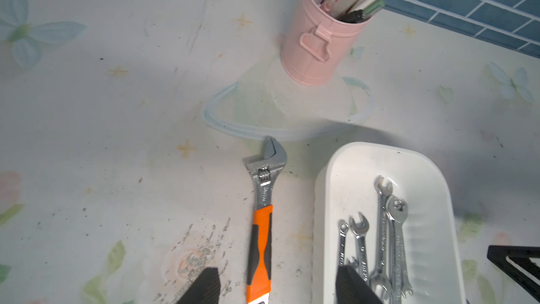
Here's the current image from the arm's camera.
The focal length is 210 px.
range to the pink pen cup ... 25.4 cm
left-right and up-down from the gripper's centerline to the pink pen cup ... Right 5.1 cm and up 8.2 cm
